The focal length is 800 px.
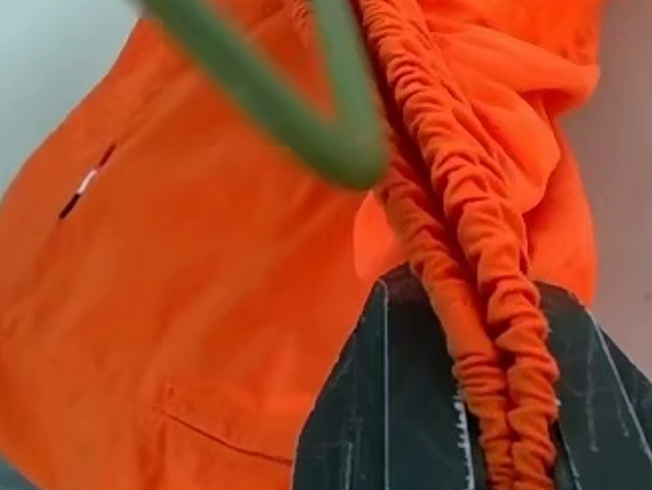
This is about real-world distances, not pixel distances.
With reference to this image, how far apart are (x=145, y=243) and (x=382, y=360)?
18.2 centimetres

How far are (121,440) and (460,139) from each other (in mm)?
154

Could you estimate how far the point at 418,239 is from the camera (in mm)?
72

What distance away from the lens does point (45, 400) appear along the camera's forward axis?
226 mm

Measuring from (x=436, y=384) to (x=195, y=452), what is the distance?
0.135m

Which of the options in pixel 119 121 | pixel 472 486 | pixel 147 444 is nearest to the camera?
pixel 472 486

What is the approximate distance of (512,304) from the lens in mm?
67

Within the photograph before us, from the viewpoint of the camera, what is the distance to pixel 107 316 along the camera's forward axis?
23.2cm

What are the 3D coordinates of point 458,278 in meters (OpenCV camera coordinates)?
(0.012, 0.003, 0.070)

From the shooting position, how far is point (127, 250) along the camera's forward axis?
24.3cm

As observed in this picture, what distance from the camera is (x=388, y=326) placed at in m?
0.071

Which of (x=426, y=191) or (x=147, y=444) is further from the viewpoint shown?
(x=147, y=444)

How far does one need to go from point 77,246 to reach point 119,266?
0.88 inches

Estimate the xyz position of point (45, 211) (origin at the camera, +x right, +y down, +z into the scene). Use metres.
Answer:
(-0.093, -0.011, 0.274)

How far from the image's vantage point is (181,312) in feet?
0.715

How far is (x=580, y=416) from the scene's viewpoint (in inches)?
2.48

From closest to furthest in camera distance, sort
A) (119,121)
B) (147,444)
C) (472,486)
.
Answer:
(472,486), (147,444), (119,121)

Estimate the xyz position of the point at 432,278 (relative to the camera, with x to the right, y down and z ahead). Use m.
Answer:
(0.010, 0.003, 0.070)

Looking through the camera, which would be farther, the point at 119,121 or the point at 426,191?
the point at 119,121

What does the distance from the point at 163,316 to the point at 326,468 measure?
164mm

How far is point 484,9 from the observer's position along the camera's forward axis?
0.133 metres

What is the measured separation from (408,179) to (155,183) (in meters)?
0.187
